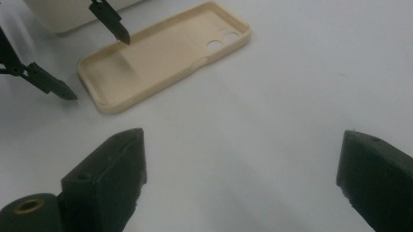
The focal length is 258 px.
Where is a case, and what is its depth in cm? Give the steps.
Location: (163, 49)
Opposite edges: (89, 92), (232, 15)
Span in the image = sqrt((232 - 89)^2 + (92 - 15)^2) = 162 px
Actual span: about 17.2 cm
Distance from the camera = focal length * actual span / span in the image = 258 * 17.2 / 162 = 27.4 cm
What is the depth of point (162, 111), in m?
0.224
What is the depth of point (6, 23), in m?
0.313
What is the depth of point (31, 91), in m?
0.246
